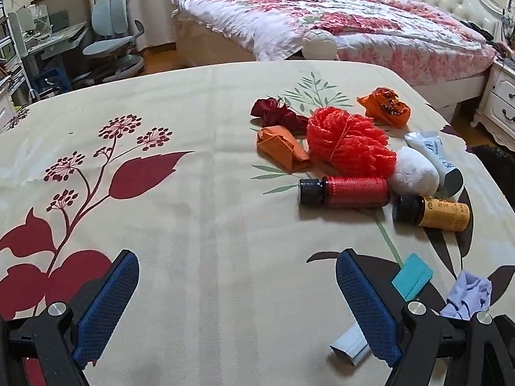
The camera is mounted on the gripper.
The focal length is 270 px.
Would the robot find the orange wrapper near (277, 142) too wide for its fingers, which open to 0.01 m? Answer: Yes
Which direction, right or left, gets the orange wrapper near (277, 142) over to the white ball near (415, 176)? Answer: right
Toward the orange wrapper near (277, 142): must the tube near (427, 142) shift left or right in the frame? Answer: left
